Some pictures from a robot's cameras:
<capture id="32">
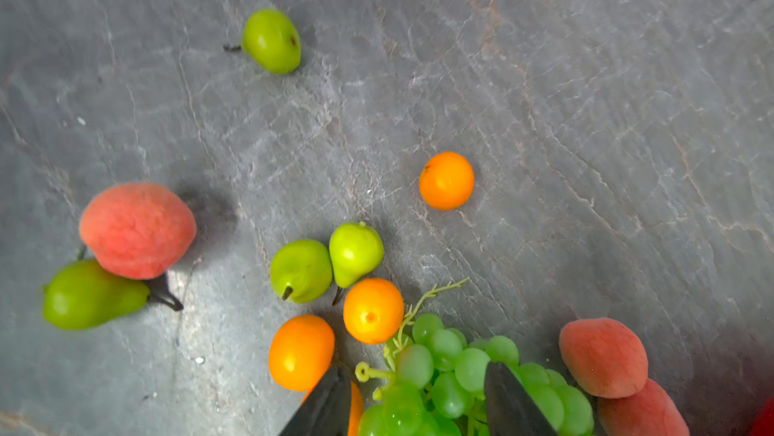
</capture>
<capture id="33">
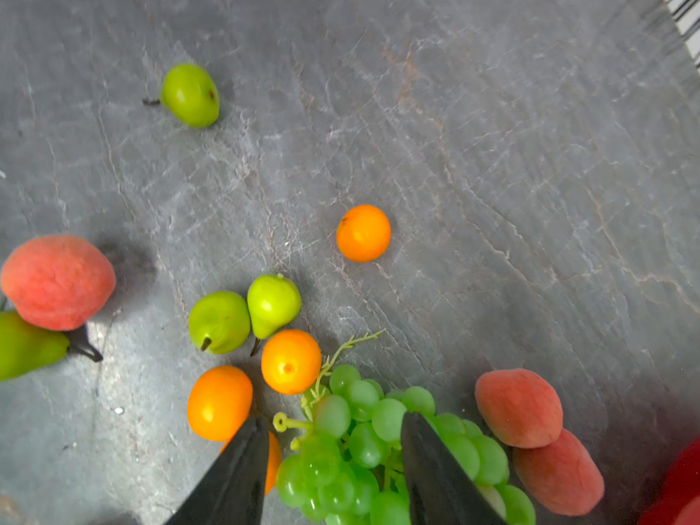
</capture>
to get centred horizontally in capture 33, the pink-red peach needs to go left.
